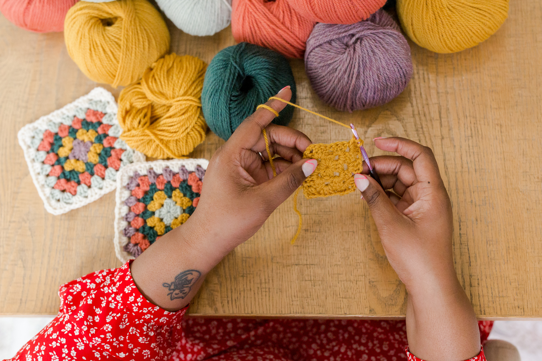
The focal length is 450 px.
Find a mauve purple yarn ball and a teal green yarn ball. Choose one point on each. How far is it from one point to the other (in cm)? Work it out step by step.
Mauve purple yarn ball: at (359, 62), depth: about 41.4 cm
Teal green yarn ball: at (244, 86), depth: about 43.7 cm
Gap in the image plane: about 11.0 cm
Depth gap = 43.7 - 41.4 = 2.3 cm
Straight-line distance = sqrt(gap in the image plane^2 + depth gap^2) = sqrt(11.0^2 + 2.3^2) = 11.2 cm
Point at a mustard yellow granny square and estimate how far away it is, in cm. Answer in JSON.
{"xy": [333, 168], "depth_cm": 39.7}
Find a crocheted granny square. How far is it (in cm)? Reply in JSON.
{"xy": [76, 151], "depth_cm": 48.7}
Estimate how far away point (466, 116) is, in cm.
46.4
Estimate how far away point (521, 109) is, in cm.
46.1
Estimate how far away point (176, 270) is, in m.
0.401
